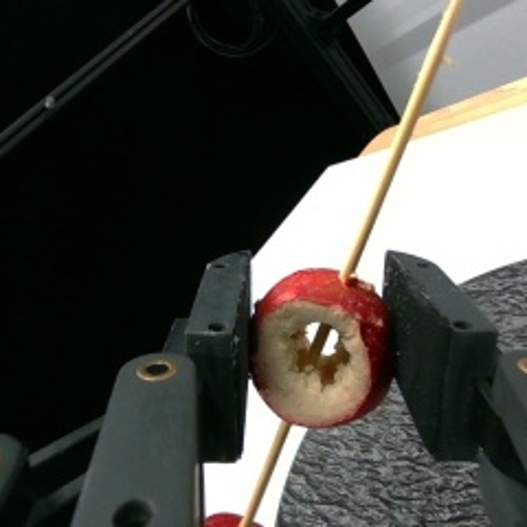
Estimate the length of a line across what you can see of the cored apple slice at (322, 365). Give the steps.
True span ~ 3.2 cm
Edge pixels: (322, 268), (322, 427)
Apparent span = 427 - 268 = 159 px
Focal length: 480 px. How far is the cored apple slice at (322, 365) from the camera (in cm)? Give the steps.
Distance from the camera = focal length * true span / apparent span = 480 * 3.2 / 159 = 9.7 cm
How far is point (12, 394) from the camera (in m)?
1.20
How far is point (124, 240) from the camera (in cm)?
133.2
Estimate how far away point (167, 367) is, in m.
0.07
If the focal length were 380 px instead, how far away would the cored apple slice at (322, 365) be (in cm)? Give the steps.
Distance from the camera = focal length * true span / apparent span = 380 * 3.2 / 159 = 7.6 cm
